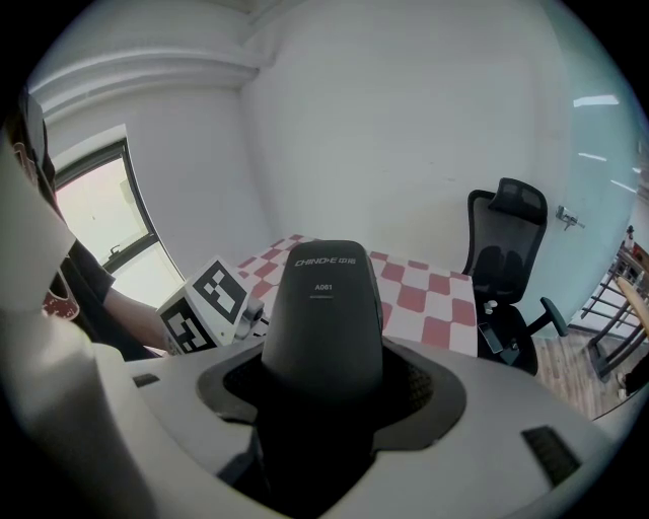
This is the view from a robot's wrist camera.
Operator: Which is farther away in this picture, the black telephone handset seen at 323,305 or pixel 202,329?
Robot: pixel 202,329
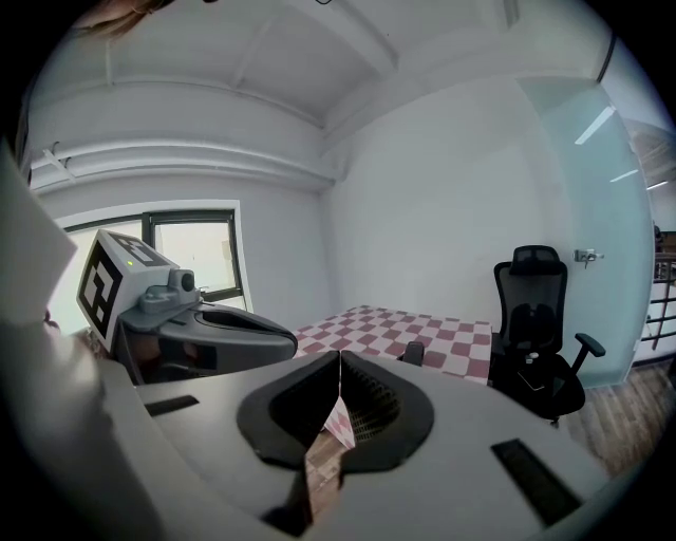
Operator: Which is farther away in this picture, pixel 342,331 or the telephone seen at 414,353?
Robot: pixel 342,331
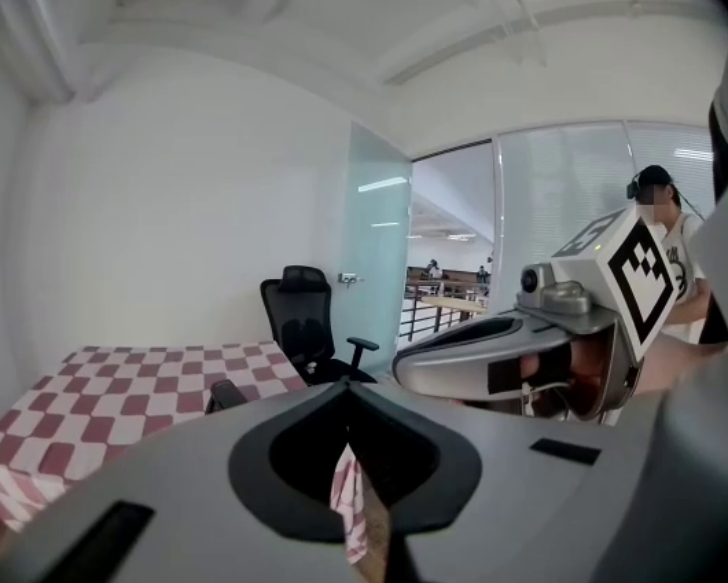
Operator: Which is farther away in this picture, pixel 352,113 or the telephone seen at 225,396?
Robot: pixel 352,113
